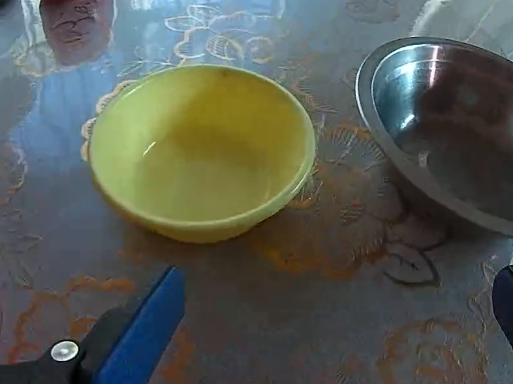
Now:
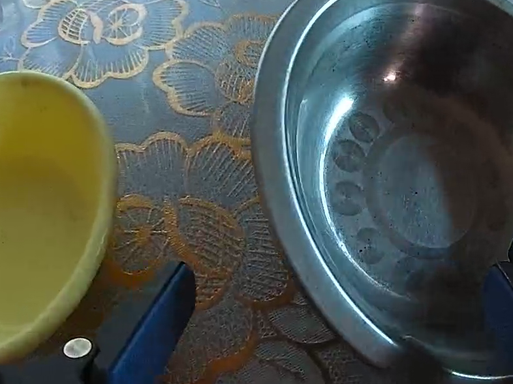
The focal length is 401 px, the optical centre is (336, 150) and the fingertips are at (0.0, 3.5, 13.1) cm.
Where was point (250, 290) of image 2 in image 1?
[380, 213]
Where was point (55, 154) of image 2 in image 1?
[241, 123]
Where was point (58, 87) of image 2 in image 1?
[253, 76]
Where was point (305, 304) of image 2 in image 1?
[415, 222]
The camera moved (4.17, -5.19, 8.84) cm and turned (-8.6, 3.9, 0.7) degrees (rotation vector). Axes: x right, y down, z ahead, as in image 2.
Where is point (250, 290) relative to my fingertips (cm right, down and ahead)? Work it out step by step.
Same point in image 1: (380, 213)
Lens distortion: small
Without the rotation = (380, 213) rotated by (8.6, -3.9, -0.7) degrees = (353, 152)
Shift in y = 152 - 290 = -138 px
Pixels from centre = 152 - 150 = 2 px
Depth = (focal length * move down - pixels from centre * move ahead) / shift = (401 * (-5.19) - 2 * 8.84) / (-138) = (-2081.19 - 17.68) / (-138) = -2098.87 / (-138) = 15.2 cm
Right of the camera ≈ -3.5 cm
Down from the camera ≈ 5.6 cm
From the fingertips = (right, down, depth) - fingertips = (-3.5, 5.6, 15.2) - (0.0, 3.5, 13.1) = (-3.5, 2.1, 2.1) cm
Is that point where the fingertips would close? no
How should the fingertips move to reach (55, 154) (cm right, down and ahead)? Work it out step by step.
Same point in image 1: (241, 123)
Lens distortion: too large to triangulate
Depth by eye ≈ 13.6 cm
Right of the camera ≈ -11.6 cm
Down from the camera ≈ 0.2 cm
From the fingertips = (right, down, depth) - fingertips = (-11.6, 0.2, 13.6) - (0.0, 3.5, 13.1) = (-11.6, -3.3, 0.5) cm
Is that point where the fingertips would close? no
